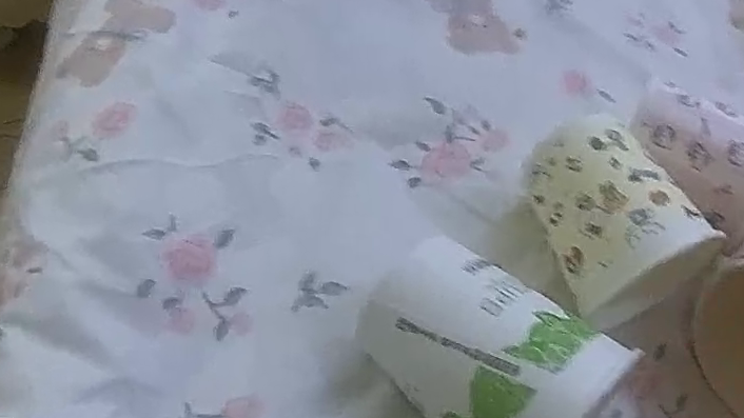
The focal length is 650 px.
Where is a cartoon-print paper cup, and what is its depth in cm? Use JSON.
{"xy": [503, 374], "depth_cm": 18.6}
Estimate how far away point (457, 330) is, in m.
0.20
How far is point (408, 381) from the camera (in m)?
0.21
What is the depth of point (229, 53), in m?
0.31
